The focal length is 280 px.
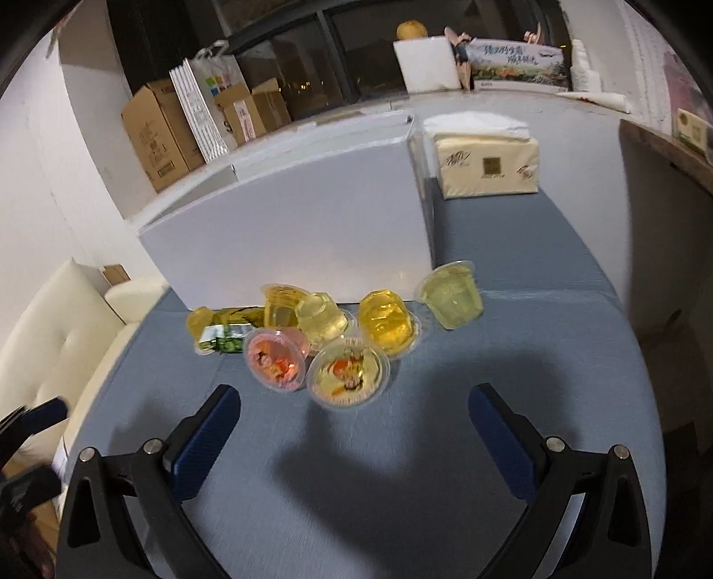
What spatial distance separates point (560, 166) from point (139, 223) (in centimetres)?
113.4

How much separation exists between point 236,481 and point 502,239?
0.30 m

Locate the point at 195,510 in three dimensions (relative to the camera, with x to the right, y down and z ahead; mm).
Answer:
(-107, 144, 112)

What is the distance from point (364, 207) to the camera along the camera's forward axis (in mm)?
161

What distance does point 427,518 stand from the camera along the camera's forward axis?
0.10 meters

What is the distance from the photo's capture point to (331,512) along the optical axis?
10.7 cm

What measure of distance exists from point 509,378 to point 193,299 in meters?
0.31

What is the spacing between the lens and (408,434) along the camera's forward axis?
5.23 inches

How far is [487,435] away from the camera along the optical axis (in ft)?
0.27

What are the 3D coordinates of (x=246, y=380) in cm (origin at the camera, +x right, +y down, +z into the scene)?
(-8.5, 6.9, 19.1)

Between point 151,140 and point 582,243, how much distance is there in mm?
1140

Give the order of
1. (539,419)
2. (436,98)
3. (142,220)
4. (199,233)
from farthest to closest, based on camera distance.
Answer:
(142,220) > (436,98) > (199,233) > (539,419)

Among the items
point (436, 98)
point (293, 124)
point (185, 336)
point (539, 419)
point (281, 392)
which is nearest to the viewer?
point (539, 419)

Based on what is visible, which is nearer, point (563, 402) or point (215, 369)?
point (563, 402)

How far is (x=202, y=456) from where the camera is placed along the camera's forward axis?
0.07 m

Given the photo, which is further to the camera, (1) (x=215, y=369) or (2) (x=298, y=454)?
(1) (x=215, y=369)

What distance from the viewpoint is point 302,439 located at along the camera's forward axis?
146mm

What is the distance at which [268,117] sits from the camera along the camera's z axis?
0.76 meters

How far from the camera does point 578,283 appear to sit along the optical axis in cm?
17.2

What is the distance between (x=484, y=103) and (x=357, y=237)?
1.305ft

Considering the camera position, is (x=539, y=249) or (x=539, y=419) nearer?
(x=539, y=419)

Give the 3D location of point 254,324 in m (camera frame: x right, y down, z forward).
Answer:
(-0.082, 0.028, 0.210)

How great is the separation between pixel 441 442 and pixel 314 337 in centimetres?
10.7
